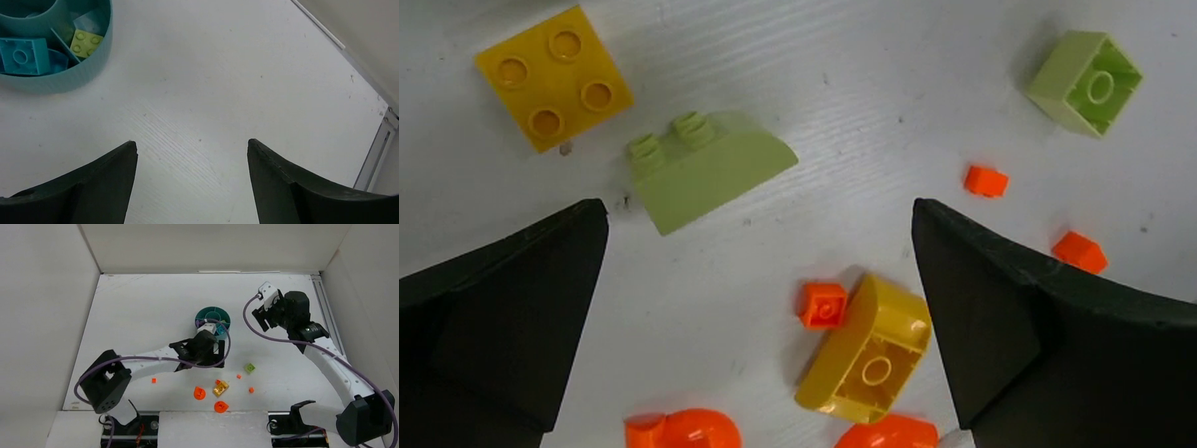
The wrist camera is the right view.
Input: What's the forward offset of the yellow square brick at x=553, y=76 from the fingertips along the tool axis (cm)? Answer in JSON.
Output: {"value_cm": 2.6}
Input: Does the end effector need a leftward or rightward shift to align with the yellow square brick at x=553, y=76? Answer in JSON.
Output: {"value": "left"}
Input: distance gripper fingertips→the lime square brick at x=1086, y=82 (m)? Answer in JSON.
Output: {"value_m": 0.147}
